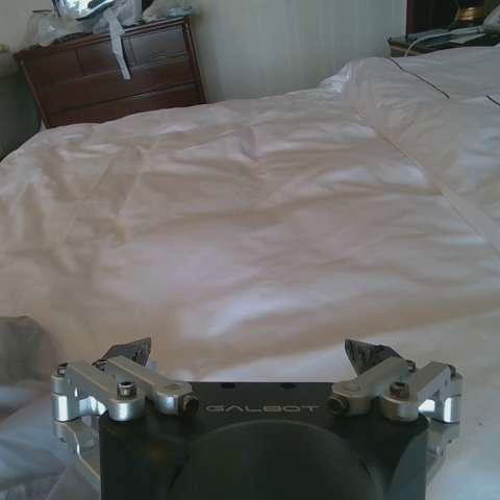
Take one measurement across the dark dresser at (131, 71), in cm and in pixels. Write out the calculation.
True span ~ 114.9 cm
Edges: (31, 90), (196, 59)
Span in the image = sqrt((196 - 31)**2 + (90 - 59)**2) = 168 px
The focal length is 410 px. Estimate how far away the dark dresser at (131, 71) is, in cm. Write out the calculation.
Depth = focal length * true span / span in the image = 410 * 114.9 / 168 = 280.4 cm
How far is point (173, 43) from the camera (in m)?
2.646
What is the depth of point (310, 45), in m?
3.112
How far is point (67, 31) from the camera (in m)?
2.651
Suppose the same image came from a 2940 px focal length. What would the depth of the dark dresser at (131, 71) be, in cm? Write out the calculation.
Depth = focal length * true span / span in the image = 2940 * 114.9 / 168 = 2010.8 cm
